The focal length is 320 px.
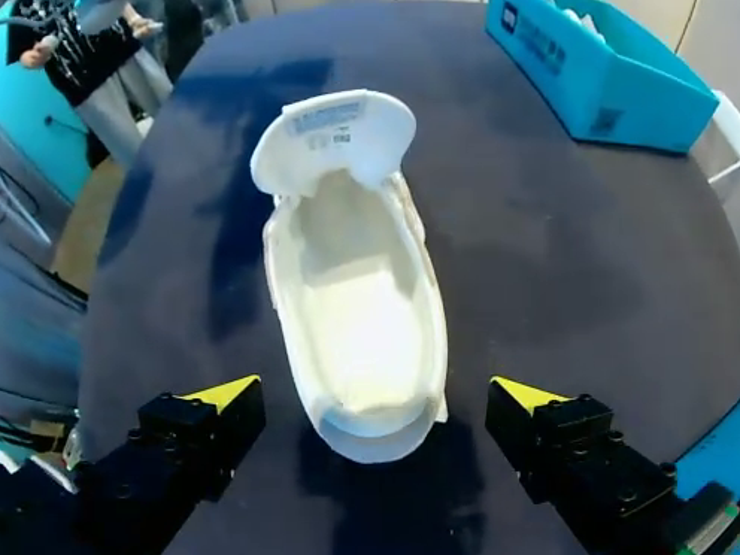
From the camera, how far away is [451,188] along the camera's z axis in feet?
0.971

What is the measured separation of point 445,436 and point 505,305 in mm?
117

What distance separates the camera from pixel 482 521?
17.8 centimetres

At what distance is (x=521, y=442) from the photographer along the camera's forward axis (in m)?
0.077

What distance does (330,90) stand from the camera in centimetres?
38.1

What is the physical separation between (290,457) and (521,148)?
390 millimetres

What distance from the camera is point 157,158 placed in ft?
1.195

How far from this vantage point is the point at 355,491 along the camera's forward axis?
198 millimetres

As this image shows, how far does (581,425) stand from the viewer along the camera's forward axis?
6.1cm

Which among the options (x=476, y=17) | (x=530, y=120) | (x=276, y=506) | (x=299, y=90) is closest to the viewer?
(x=276, y=506)

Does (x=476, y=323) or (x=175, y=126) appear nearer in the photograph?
(x=476, y=323)

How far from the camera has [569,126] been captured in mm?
318

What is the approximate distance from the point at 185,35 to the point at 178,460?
2.329m

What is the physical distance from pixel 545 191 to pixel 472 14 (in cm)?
55.9

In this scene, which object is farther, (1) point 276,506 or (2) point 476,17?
(2) point 476,17

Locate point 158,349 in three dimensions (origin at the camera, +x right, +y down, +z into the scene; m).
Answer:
(-0.206, 0.072, 0.251)

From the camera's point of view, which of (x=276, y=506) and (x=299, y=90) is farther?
(x=299, y=90)

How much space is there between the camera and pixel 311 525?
0.187m

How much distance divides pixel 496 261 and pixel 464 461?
170 mm

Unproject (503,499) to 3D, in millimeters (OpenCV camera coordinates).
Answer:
(103, 174, 184)

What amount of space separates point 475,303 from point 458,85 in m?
0.317

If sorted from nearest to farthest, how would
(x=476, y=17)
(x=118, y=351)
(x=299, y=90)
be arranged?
(x=118, y=351), (x=299, y=90), (x=476, y=17)

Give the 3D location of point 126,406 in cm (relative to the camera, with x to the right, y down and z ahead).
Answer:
(-24.9, 13.4, 22.9)
